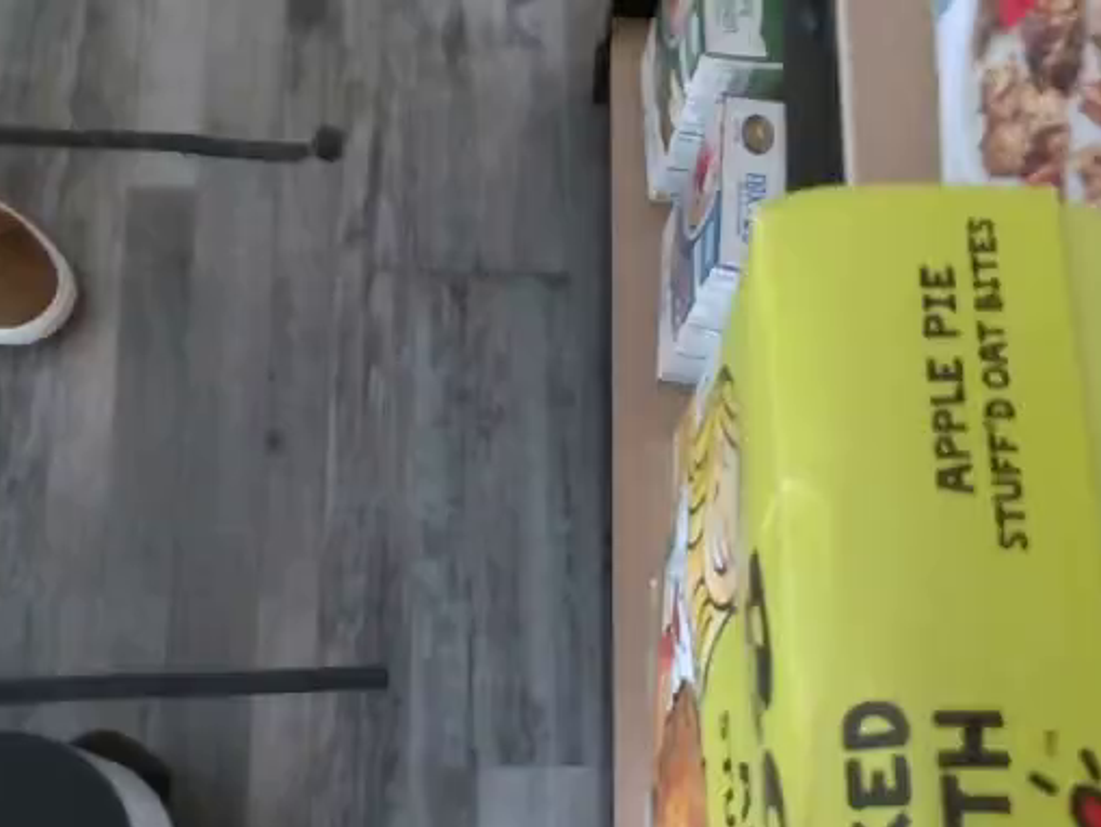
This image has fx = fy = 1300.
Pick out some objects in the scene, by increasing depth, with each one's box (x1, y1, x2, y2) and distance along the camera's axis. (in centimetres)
green and white box: [658, 97, 787, 383]; 86.2 cm
green and white box: [640, 0, 783, 199]; 89.6 cm

